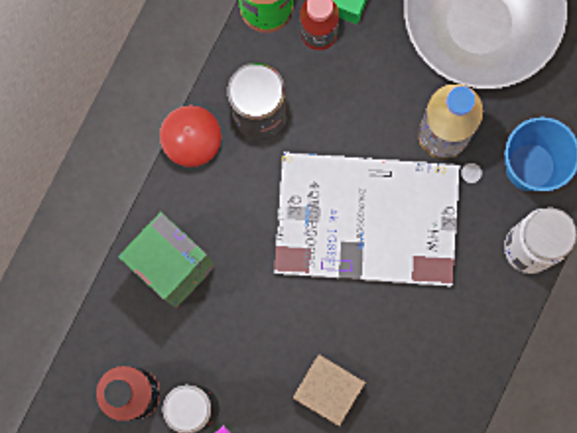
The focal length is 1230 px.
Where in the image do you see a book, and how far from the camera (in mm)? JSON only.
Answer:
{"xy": [367, 219], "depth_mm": 1488}

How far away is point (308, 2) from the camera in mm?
1433

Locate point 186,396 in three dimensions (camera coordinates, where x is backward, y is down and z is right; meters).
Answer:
(-1.342, 0.198, -0.113)

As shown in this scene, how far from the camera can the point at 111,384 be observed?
1341 millimetres

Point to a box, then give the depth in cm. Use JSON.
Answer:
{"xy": [329, 390], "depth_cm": 143.5}

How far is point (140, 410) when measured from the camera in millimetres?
1374

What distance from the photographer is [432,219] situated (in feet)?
4.876

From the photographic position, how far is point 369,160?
1.498 m

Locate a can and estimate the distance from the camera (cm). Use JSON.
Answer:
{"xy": [190, 408], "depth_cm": 134.0}

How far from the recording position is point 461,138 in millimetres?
1396

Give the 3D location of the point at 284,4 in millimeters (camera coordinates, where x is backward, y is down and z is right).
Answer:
(-1463, -250, -5)

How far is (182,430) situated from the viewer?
133.8cm

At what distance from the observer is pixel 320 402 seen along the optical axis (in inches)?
56.42
